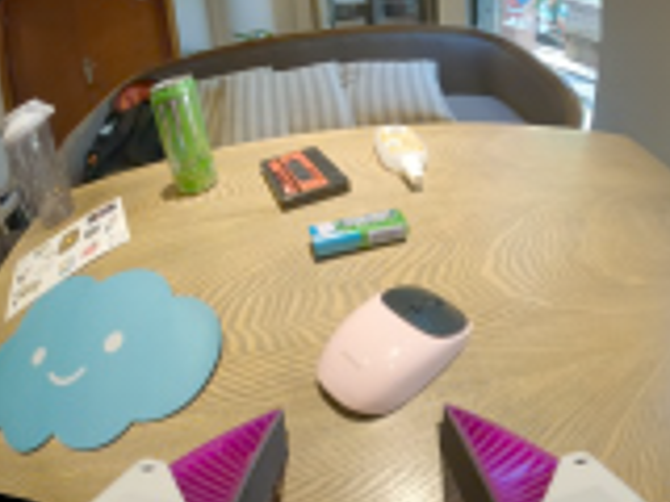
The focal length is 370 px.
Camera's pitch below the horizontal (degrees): 38
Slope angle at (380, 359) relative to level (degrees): 20
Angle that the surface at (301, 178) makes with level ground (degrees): 1
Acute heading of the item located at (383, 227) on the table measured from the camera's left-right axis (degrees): 14
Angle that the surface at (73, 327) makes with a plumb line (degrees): 89
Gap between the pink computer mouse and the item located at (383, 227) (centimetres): 8
